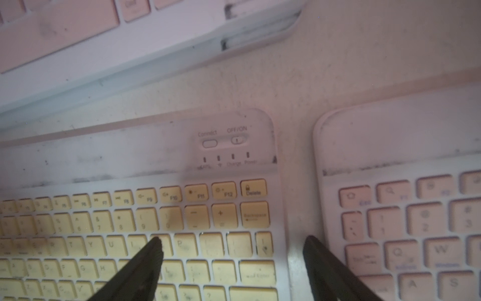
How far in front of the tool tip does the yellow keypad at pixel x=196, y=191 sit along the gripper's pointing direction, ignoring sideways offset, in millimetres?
Around 18 millimetres forward.
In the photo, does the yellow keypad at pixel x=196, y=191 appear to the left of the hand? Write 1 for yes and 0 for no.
1
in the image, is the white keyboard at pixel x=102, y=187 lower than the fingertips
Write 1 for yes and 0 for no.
0.
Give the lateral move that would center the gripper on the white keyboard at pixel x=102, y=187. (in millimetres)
89 millimetres to the left or so.
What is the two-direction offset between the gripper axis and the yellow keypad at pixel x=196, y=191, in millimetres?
Move the gripper 23 millimetres to the left and 21 millimetres up.
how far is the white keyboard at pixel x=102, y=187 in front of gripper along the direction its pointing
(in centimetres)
Looks like 2.8 centimetres.
